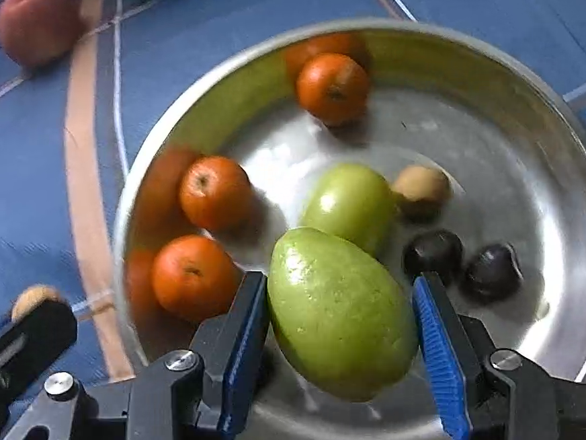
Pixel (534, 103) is 3 centimetres above the table.
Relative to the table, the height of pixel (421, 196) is 2 centimetres.
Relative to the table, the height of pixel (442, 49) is 3 centimetres.
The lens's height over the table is 19 centimetres.
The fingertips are 6 centimetres off the table.
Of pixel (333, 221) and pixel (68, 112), pixel (333, 221) is higher.
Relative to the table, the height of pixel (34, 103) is 0 centimetres.
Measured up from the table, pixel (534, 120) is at 2 centimetres.
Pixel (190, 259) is 3 centimetres above the table.
